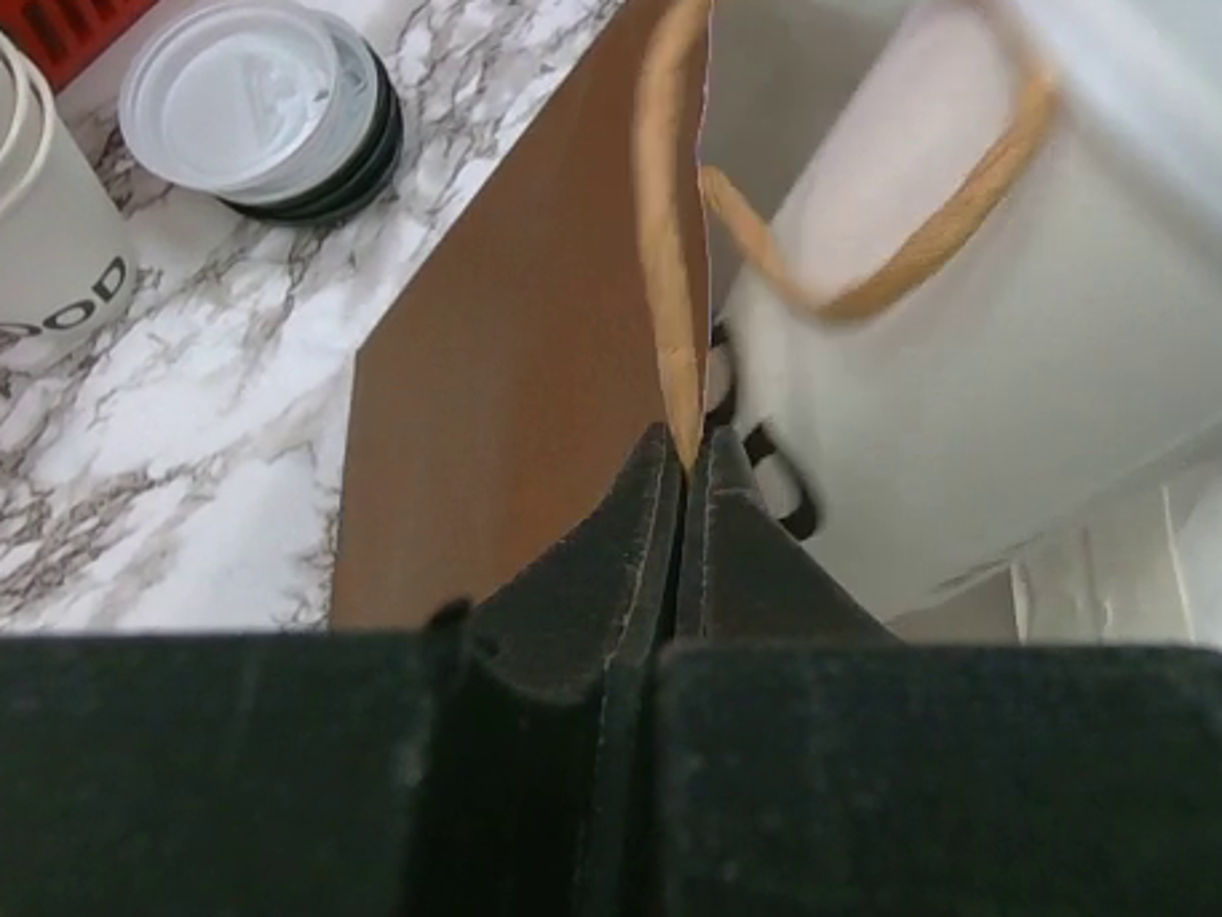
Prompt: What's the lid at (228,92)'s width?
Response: 9.3 centimetres

